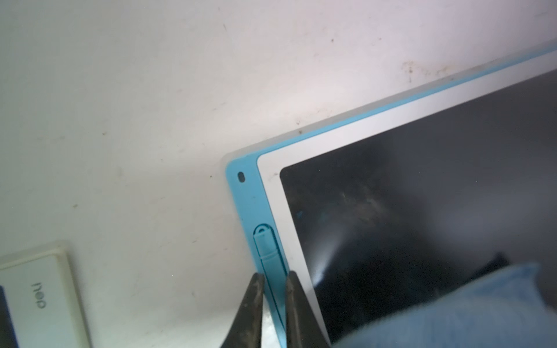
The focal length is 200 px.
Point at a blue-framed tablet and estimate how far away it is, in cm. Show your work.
Pixel: (364, 196)
Endpoints: (386, 99), (451, 289)
Apparent span = sqrt((451 - 386)**2 + (289 - 99)**2) = 201 px
Actual span ~ 9.4 cm
Depth = focal length * actual span / apparent span = 200 * 9.4 / 201 = 9.4 cm
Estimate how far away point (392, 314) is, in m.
0.10
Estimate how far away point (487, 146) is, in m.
0.10
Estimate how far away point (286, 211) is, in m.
0.09
